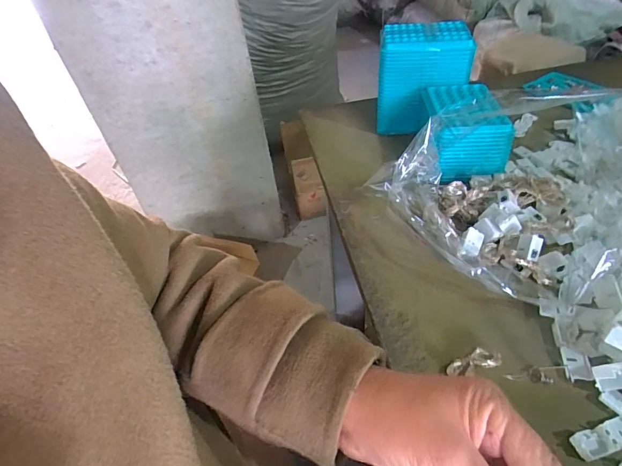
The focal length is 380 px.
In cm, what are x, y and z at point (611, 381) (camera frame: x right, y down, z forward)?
(23.8, 11.7, 29.7)

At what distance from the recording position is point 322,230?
4.767 feet

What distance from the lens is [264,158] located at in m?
1.171

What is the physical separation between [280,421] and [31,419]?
123mm

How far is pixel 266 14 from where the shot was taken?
46.27 inches

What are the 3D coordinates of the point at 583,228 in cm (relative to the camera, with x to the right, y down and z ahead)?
(29.3, -0.4, 40.3)

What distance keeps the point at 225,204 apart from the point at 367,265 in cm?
95.0

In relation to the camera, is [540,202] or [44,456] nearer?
[44,456]

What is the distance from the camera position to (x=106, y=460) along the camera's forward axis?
16.4cm

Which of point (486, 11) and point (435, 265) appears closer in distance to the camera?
point (435, 265)

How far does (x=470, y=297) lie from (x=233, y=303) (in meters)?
0.247

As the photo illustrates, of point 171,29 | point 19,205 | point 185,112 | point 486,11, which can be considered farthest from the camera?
point 486,11

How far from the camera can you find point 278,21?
119.9 cm

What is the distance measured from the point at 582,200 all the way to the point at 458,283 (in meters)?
0.180

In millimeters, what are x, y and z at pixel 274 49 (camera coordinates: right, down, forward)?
(-127, -647, 1318)

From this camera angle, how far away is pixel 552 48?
56.26 inches

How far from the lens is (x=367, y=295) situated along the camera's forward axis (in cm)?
39.3

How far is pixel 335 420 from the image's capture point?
201mm

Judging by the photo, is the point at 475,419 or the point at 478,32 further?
the point at 478,32

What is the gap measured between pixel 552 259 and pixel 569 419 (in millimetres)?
151

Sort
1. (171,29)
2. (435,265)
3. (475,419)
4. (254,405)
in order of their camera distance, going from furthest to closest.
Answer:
(171,29), (435,265), (254,405), (475,419)

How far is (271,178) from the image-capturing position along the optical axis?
48.46 inches

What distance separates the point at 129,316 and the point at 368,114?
0.565 meters
